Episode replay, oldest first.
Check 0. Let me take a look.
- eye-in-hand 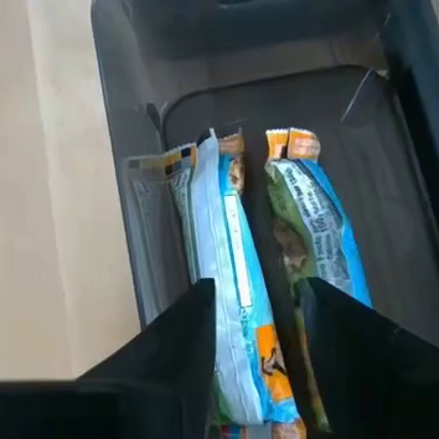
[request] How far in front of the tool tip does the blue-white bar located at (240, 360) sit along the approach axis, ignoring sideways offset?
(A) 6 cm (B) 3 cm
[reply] B
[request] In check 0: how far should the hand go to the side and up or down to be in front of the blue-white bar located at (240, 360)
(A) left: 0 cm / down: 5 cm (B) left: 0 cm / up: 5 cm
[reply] A
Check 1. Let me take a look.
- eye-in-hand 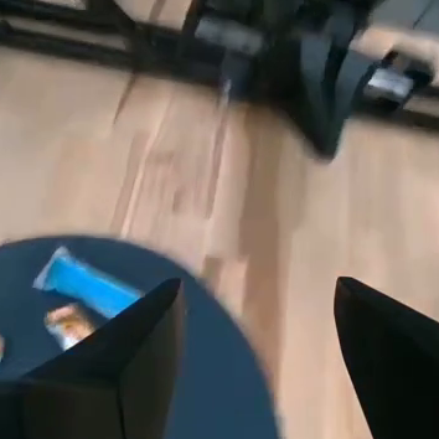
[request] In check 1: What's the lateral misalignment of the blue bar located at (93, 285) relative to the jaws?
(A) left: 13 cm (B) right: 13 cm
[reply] A
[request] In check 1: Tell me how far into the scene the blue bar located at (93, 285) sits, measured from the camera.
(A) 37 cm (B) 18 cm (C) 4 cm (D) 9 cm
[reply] A
